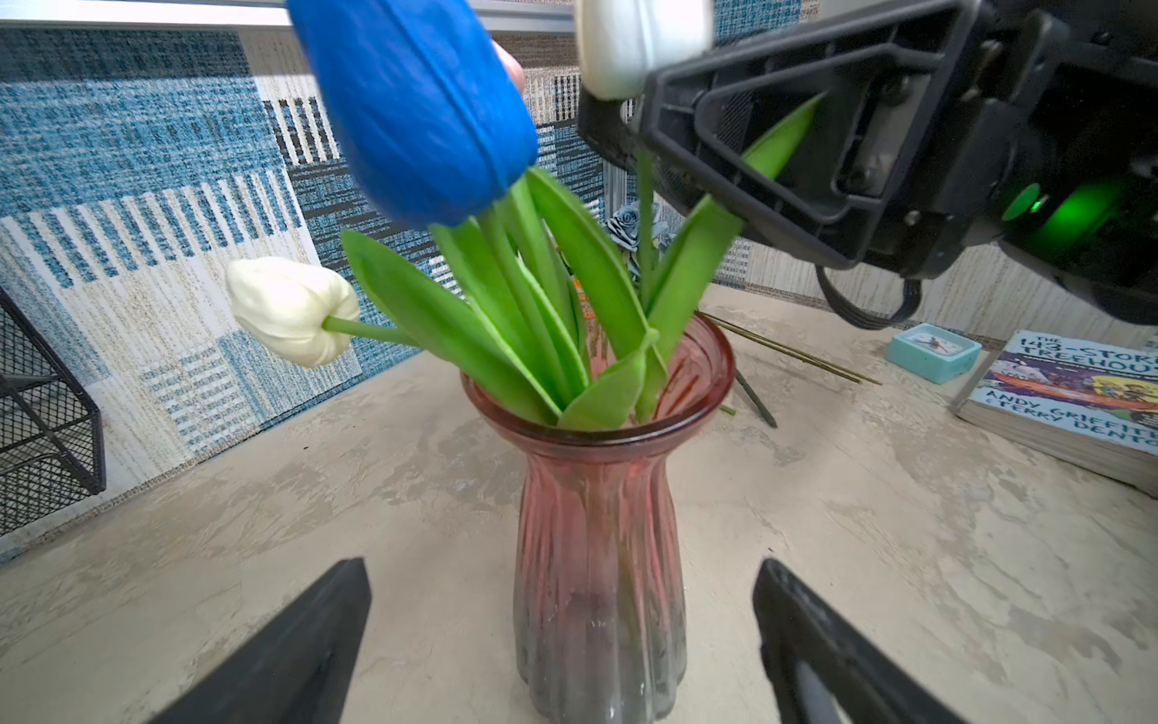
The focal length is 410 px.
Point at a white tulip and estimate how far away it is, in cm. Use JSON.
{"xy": [287, 295], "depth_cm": 13.3}
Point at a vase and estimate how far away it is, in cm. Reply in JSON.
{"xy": [601, 616], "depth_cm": 17.8}
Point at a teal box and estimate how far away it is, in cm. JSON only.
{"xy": [935, 353], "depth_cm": 45.1}
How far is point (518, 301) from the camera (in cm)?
10.3
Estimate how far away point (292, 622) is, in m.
0.071
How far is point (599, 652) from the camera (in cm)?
18.5
